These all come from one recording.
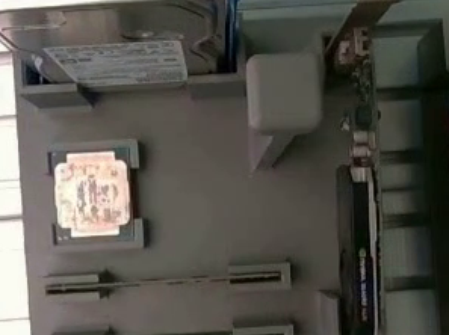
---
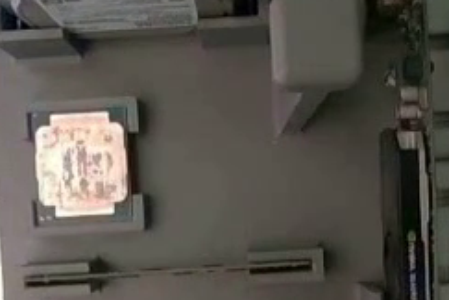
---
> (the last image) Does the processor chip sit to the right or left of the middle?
left
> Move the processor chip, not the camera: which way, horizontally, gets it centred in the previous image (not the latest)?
right
